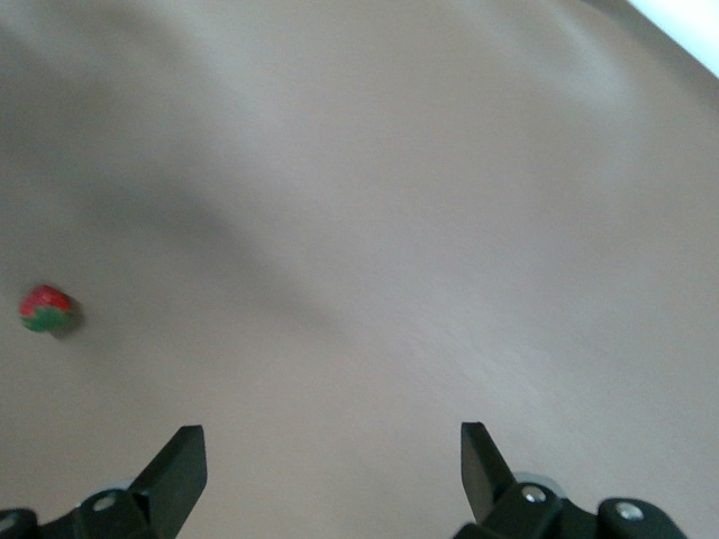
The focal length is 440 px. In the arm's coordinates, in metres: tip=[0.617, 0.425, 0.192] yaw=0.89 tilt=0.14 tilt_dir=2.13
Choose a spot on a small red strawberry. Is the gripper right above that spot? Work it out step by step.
Small red strawberry: pixel (46, 309)
Where the gripper would land: (336, 350)
Gap right in the image ~ -0.215 m
Gap up in the image ~ 0.038 m
Image right, in the arm's axes = (cos(yaw), sin(yaw)) = (cos(0.89), sin(0.89)) = (0.629, 0.777)
Image up, in the arm's axes = (-sin(yaw), cos(yaw)) = (-0.777, 0.629)
Move = gap right * image right + gap up * image up = -0.215 * (0.629, 0.777) + 0.038 * (-0.777, 0.629) = (-0.165, -0.143) m
Target = tip + move = (0.617, 0.425) + (-0.165, -0.143) = (0.452, 0.282) m
Distance to move = sqrt((-0.165)**2 + (-0.143)**2) = 0.218 m
Lined up (within 0.02 m)? 0.218 >= 0.02, so no
